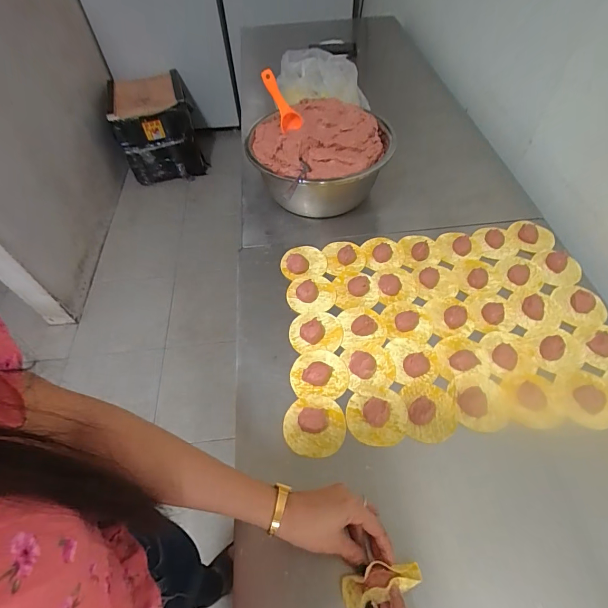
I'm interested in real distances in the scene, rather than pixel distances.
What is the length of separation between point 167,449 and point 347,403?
9.97 inches

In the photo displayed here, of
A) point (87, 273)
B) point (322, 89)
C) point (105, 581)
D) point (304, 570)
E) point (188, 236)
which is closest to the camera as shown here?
point (105, 581)

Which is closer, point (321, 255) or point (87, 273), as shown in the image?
point (321, 255)

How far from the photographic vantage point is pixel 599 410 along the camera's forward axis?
1.602 feet

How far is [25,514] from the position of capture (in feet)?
0.57

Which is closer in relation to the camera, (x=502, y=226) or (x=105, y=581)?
(x=105, y=581)

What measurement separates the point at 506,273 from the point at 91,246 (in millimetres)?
1728

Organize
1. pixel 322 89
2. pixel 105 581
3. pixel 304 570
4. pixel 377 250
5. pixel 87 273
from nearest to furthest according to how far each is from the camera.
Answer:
1. pixel 105 581
2. pixel 304 570
3. pixel 377 250
4. pixel 322 89
5. pixel 87 273

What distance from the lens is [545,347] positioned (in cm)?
54.1

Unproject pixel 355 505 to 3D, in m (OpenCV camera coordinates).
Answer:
(0.055, 0.214, 0.386)

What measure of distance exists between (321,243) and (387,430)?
0.37 metres

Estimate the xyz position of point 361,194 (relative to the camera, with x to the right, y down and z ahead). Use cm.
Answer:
(11.1, -21.3, 70.6)

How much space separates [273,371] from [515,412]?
0.34m

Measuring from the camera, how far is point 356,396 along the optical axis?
20.38 inches

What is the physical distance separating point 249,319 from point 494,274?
0.43 meters

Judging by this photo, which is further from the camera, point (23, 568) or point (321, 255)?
point (321, 255)

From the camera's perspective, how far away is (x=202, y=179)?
200.4 cm

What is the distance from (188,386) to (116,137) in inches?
54.99

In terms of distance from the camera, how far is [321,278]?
638 millimetres

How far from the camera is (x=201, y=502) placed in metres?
0.35

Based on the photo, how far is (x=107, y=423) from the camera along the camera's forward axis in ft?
1.08

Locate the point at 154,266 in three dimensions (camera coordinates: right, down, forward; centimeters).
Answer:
(-71.9, -18.0, 175.6)

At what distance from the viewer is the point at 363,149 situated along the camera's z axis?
2.236 ft
